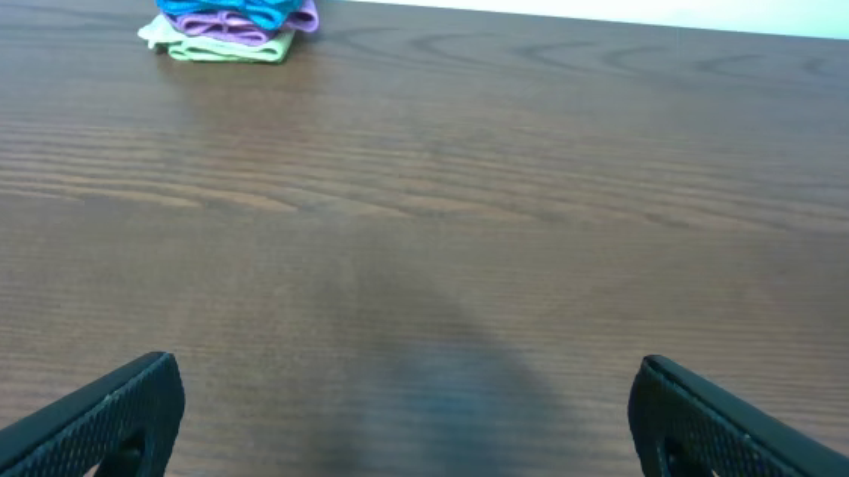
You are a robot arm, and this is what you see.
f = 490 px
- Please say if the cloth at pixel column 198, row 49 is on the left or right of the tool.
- I'd say left.
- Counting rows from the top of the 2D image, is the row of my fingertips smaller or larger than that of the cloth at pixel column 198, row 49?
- The row number is larger for the fingertips.
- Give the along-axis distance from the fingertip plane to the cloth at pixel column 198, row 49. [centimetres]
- Looks like 38.4 cm.
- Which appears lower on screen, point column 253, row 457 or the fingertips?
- Point column 253, row 457 is lower in the camera image.
